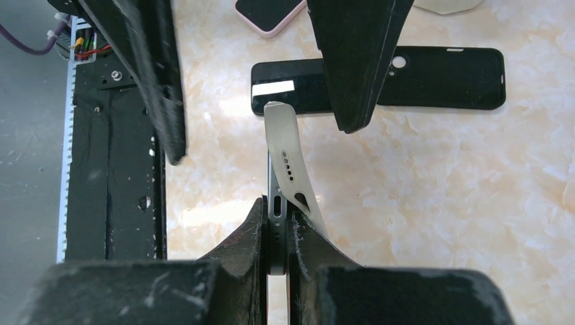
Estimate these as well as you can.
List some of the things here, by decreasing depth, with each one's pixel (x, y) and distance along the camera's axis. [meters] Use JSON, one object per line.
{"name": "black smartphone", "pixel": [467, 78], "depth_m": 0.350}
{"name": "white object", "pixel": [281, 131], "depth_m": 0.110}

